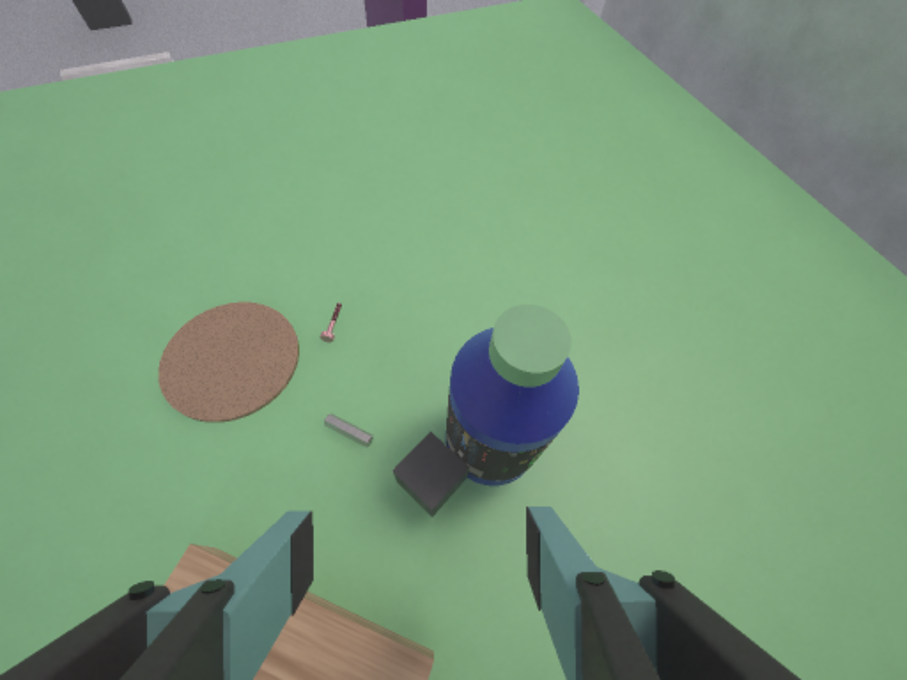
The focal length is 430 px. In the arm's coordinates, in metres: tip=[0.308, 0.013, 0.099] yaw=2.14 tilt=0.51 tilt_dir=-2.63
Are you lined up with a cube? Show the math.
Cube: at (431, 473)
Where the gripper would land: (425, 559)
Offset right in the picture ≈ 0.003 m
Offset up in the picture ≈ 0.041 m
Picture right, in the arm's axes = (cos(yaw), sin(yaw)) = (cos(2.14), sin(2.14)) = (-0.539, 0.842)
Picture up, in the arm's axes = (-sin(yaw), cos(yaw)) = (-0.842, -0.539)
Move = offset right · picture right + offset up · picture up = 0.003 · (-0.539, 0.842) + 0.041 · (-0.842, -0.539) = (-0.036, -0.020) m
Goal = tip + move = (0.308, 0.013) + (-0.036, -0.020) = (0.272, -0.007) m
Length of the move = √((-0.036)² + (-0.020)²) = 0.041 m
Lined up (within 0.02 m)? 0.041 ≥ 0.02, so no
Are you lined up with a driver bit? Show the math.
Driver bit: at (349, 431)
Where the gripper would land: (425, 559)
Offset right in the picture ≈ -0.049 m
Offset up in the picture ≈ 0.072 m
Picture right, in the arm's axes = (cos(yaw), sin(yaw)) = (cos(2.14), sin(2.14)) = (-0.539, 0.842)
Picture up, in the arm's axes = (-sin(yaw), cos(yaw)) = (-0.842, -0.539)
Move = offset right · picture right + offset up · picture up = -0.049 · (-0.539, 0.842) + 0.072 · (-0.842, -0.539) = (-0.034, -0.080) m
Goal = tip + move = (0.308, 0.013) + (-0.034, -0.080) = (0.274, -0.067) m
Length of the move = √((-0.034)² + (-0.080)²) = 0.087 m
Lined up (within 0.02 m)? 0.087 ≥ 0.02, so no
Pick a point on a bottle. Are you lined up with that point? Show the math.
Bottle: at (511, 394)
Where the gripper would land: (425, 559)
Offset right in the picture ≈ 0.034 m
Offset up in the picture ≈ 0.054 m
Picture right, in the arm's axes = (cos(yaw), sin(yaw)) = (cos(2.14), sin(2.14)) = (-0.539, 0.842)
Picture up, in the arm's axes = (-sin(yaw), cos(yaw)) = (-0.842, -0.539)
Move = offset right · picture right + offset up · picture up = 0.034 · (-0.539, 0.842) + 0.054 · (-0.842, -0.539) = (-0.064, 0.000) m
Goal = tip + move = (0.308, 0.013) + (-0.064, 0.000) = (0.244, 0.013) m
Length of the move = √((-0.064)² + 0.000²) = 0.064 m
Lined up (within 0.02 m)? 0.064 ≥ 0.02, so no
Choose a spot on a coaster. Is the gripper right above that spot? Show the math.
Coaster: at (229, 362)
Where the gripper would land: (425, 559)
Offset right in the picture ≈ -0.137 m
Offset up in the picture ≈ 0.122 m
Picture right, in the arm's axes = (cos(yaw), sin(yaw)) = (cos(2.14), sin(2.14)) = (-0.539, 0.842)
Picture up, in the arm's axes = (-sin(yaw), cos(yaw)) = (-0.842, -0.539)
Move = offset right · picture right + offset up · picture up = -0.137 · (-0.539, 0.842) + 0.122 · (-0.842, -0.539) = (-0.029, -0.181) m
Goal = tip + move = (0.308, 0.013) + (-0.029, -0.181) = (0.279, -0.168) m
Length of the move = √((-0.029)² + (-0.181)²) = 0.183 m
Lined up (within 0.02 m)? 0.183 ≥ 0.02, so no
